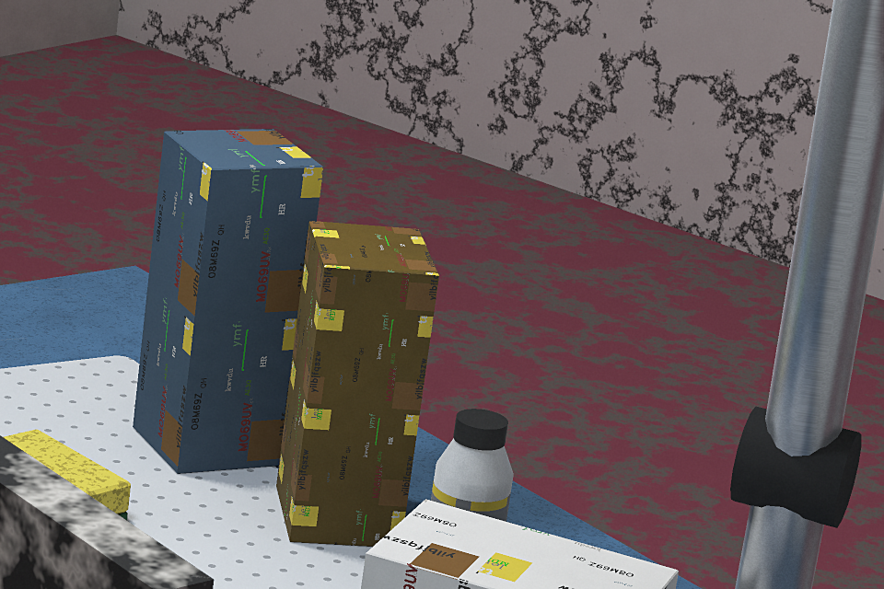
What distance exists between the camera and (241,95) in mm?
5689

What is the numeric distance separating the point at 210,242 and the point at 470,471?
0.724 feet

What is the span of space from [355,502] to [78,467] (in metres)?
0.16

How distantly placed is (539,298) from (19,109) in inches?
45.38

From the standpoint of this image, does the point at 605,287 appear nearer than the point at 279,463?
No

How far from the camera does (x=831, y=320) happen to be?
151.9 centimetres

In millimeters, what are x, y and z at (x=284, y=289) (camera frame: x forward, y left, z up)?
(1813, 96, 3)

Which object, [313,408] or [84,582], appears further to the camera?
[313,408]

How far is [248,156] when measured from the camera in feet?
5.88

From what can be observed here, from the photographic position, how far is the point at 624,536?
13.035 ft

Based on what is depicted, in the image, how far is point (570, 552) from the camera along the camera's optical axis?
1.64 metres

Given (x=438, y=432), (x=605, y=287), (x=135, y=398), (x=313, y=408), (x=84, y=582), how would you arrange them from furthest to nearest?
(x=605, y=287) → (x=438, y=432) → (x=135, y=398) → (x=313, y=408) → (x=84, y=582)

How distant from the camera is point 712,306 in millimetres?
4900

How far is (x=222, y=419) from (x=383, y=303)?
17.0 centimetres

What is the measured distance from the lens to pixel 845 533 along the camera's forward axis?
408.1 cm

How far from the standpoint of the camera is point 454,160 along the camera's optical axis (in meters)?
5.47

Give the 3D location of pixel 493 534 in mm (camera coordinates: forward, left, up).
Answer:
(1648, -28, -133)
